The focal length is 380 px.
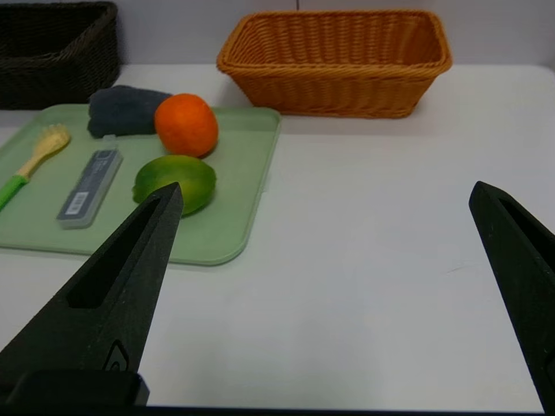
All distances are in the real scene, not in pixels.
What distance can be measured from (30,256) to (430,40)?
54.6cm

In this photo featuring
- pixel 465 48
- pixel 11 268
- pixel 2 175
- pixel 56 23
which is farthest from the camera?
pixel 56 23

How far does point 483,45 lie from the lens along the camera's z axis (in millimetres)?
565

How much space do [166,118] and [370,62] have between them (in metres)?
0.342

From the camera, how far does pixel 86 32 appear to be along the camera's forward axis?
54.8cm

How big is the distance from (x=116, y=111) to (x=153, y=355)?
33.2 cm

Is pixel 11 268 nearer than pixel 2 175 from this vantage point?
Yes

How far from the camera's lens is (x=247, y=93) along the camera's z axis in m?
0.511

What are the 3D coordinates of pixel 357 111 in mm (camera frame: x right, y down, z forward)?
(108, -129, 500)

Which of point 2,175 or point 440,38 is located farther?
point 2,175

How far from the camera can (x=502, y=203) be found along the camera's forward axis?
101 mm

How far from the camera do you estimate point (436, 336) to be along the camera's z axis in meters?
0.295

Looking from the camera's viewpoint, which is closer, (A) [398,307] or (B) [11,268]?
(A) [398,307]

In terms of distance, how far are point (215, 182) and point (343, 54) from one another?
13.11 inches

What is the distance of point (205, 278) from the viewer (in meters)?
0.356

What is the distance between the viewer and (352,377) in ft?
0.923

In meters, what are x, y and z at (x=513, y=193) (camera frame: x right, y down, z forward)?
(0.252, -0.015, 0.389)

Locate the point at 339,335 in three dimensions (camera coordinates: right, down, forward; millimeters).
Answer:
(51, 105, 305)

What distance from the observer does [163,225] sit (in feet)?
0.337

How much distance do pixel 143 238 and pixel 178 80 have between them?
607mm

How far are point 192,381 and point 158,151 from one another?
30.3cm

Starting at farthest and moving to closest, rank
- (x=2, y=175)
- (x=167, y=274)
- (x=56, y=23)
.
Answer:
(x=56, y=23), (x=2, y=175), (x=167, y=274)

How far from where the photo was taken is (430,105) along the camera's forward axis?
516 millimetres
